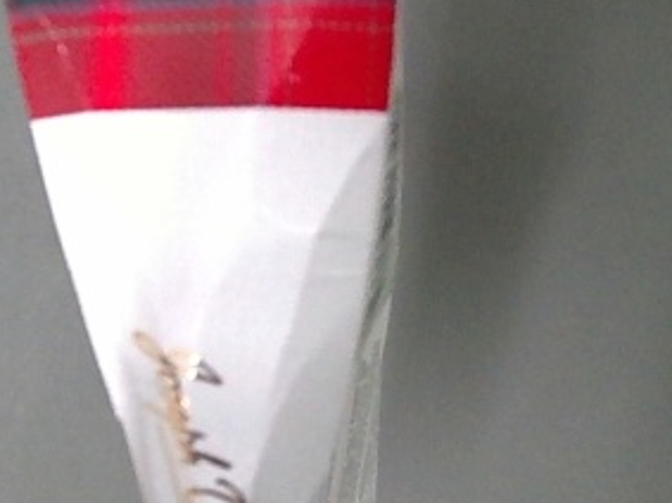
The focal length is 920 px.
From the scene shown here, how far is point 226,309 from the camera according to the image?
0.10 meters

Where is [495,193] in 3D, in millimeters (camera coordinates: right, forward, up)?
(90, 527, 32)

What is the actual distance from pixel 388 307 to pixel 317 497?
417mm

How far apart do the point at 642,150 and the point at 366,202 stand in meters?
0.46

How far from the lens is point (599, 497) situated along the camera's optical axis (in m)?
0.57

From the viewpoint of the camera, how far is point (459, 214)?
526mm

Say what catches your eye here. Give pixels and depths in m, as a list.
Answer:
- box [214,316]: 0.103 m

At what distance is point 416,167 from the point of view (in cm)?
51.8

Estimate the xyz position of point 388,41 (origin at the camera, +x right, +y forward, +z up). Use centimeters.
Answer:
(0.6, 10.1, 2.3)

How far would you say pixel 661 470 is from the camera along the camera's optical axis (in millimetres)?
571

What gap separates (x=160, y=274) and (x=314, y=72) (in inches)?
1.09

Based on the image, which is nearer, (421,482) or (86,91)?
(86,91)

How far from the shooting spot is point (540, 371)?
21.63 inches

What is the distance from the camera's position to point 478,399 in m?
0.55

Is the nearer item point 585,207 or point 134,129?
point 134,129

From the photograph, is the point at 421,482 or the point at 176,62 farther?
the point at 421,482

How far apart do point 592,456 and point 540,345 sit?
8.2 cm

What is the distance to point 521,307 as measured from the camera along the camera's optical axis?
541 millimetres
